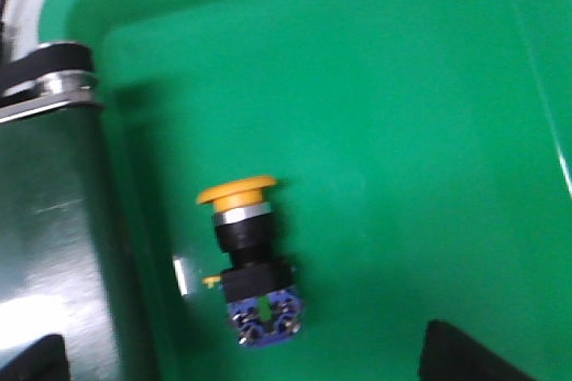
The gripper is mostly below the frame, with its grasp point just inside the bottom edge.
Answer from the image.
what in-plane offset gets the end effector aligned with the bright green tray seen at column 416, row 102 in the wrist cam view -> Right 3 inches, then up 1 inch.
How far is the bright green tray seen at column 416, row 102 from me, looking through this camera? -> 11 inches.
